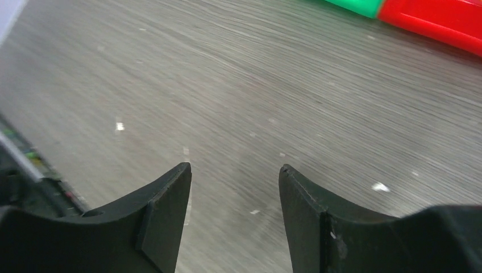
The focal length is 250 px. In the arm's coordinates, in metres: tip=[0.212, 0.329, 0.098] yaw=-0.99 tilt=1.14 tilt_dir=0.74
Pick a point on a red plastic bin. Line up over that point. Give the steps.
Red plastic bin: at (445, 20)
Spot straight below the gripper: (264, 179)
Offset right in the image ~ 0.139 m
Offset up in the image ~ 0.099 m
Image right, in the arm's axes = (cos(yaw), sin(yaw)) = (cos(-0.99), sin(-0.99)) = (0.549, -0.836)
Image up, in the arm's axes = (-sin(yaw), cos(yaw)) = (0.836, 0.549)
Move = offset right * image right + offset up * image up = 0.139 * (0.549, -0.836) + 0.099 * (0.836, 0.549) = (0.159, -0.062) m
Target = tip + move = (0.212, 0.329) + (0.159, -0.062) = (0.371, 0.267) m
Distance to move = sqrt(0.159**2 + (-0.062)**2) = 0.171 m
Lined up before moving (within 0.02 m)? 0.171 >= 0.02, so no
